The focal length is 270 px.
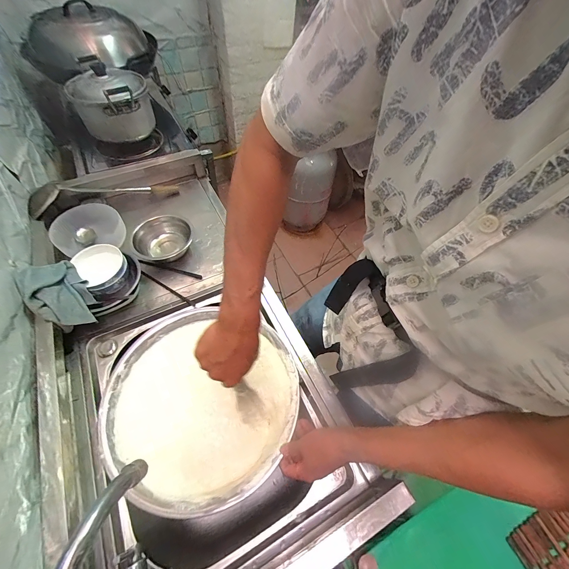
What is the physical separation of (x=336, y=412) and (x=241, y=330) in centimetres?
28.1

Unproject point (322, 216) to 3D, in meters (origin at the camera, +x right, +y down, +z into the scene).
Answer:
(0.247, -0.439, 1.755)

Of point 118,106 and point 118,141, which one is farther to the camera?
point 118,141

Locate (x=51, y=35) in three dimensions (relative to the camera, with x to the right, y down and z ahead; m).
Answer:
(-0.724, -0.774, 0.843)

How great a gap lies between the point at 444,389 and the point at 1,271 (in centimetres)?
74.5

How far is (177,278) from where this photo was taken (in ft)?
2.195

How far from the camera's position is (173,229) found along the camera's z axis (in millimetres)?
759

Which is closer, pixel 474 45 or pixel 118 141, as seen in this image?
pixel 474 45

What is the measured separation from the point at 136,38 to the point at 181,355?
1055 mm

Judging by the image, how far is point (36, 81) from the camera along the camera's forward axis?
1038 millimetres

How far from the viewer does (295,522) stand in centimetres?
43.3

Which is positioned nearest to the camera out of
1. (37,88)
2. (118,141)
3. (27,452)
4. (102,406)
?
(27,452)

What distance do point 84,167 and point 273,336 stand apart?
1020 mm

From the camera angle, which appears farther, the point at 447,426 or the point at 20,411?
the point at 20,411

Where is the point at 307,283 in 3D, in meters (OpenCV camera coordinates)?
(0.136, -0.003, 1.609)

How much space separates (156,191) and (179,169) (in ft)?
0.346

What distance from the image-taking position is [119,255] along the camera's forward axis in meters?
0.624

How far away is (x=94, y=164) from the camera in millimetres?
1057

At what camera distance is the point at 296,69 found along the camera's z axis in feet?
0.857

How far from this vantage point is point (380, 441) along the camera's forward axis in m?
0.377

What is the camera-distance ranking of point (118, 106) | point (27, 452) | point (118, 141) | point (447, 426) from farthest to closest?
point (118, 141), point (118, 106), point (27, 452), point (447, 426)

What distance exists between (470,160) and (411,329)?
0.582 feet

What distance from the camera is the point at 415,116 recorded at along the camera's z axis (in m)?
0.229
